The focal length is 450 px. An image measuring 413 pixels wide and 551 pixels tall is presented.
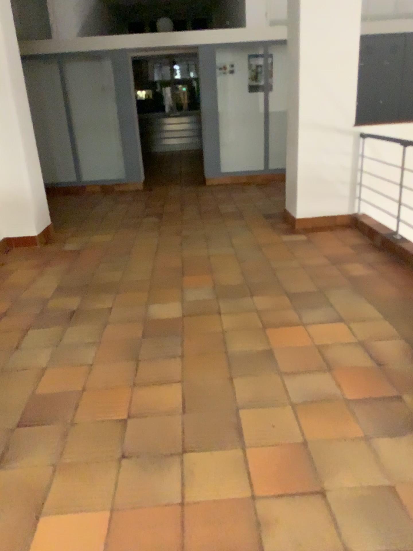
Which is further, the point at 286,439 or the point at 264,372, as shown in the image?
the point at 264,372

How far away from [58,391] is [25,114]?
3.40 meters

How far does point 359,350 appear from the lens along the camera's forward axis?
2482mm

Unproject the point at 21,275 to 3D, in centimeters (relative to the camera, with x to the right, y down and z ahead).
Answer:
(-161, 5, 396)

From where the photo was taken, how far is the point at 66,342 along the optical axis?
280 centimetres

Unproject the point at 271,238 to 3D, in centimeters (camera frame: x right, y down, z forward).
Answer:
(66, -31, 457)

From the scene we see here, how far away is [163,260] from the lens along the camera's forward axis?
4.10 m

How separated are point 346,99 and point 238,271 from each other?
2.17 m

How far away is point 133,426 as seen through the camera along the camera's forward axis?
2.01m

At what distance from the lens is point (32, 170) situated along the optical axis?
4.68 meters

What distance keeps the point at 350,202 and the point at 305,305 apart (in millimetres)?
2221

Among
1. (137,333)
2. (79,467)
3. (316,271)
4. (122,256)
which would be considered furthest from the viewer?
(122,256)

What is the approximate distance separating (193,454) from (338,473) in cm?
56

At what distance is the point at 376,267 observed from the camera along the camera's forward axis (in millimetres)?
3660

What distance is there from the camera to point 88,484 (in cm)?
172

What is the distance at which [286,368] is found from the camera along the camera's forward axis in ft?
7.82

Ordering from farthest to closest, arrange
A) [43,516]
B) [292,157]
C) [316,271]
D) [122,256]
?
[292,157] → [122,256] → [316,271] → [43,516]

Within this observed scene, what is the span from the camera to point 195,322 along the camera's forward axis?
2.93 metres

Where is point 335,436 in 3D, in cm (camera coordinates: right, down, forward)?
(54, 70, 188)

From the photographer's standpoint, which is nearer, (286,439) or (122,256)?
(286,439)

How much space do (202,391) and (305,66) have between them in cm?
346

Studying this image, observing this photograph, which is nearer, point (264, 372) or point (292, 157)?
point (264, 372)

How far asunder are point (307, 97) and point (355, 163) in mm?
860
